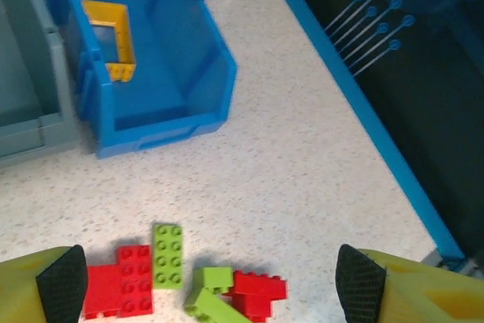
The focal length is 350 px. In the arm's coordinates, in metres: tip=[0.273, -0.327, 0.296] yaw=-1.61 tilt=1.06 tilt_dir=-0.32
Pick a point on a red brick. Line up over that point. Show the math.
Red brick: at (125, 281)
Spot straight below the gripper: (76, 314)
Offset right in the picture ≈ 0.037 m
Offset up in the picture ≈ 0.028 m
Picture right, in the arm's axes = (cos(yaw), sin(yaw)) = (cos(-1.61), sin(-1.61)) = (-0.039, -0.999)
Picture up, in the arm's axes = (-sin(yaw), cos(yaw)) = (0.999, -0.039)
Move = offset right × picture right + offset up × picture up = 0.037 × (-0.039, -0.999) + 0.028 × (0.999, -0.039) = (0.027, -0.038) m
Goal = tip + move = (0.273, -0.327) + (0.027, -0.038) = (0.300, -0.365) m
Distance to move = √(0.027² + (-0.038)²) = 0.047 m
Lined up to begin with (within 0.02 m)? 0.047 ≥ 0.02, so no
